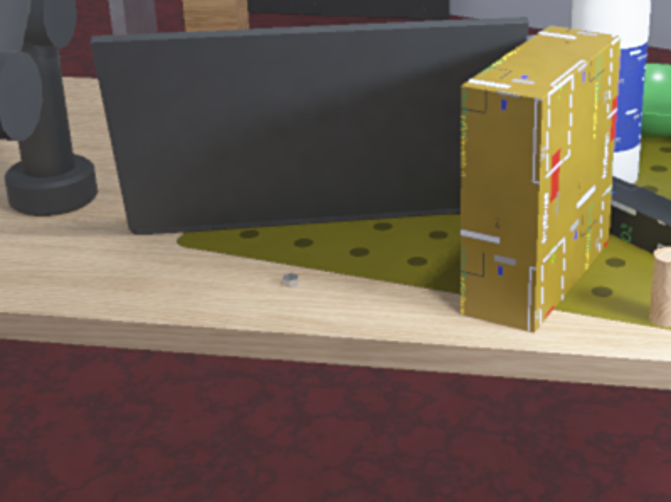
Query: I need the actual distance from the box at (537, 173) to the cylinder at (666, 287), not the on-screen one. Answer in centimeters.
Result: I'd say 14.9cm.
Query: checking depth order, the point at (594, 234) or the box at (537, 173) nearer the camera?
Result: The box at (537, 173) is closer.
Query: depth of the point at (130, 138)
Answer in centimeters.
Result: Maybe 102.4cm.
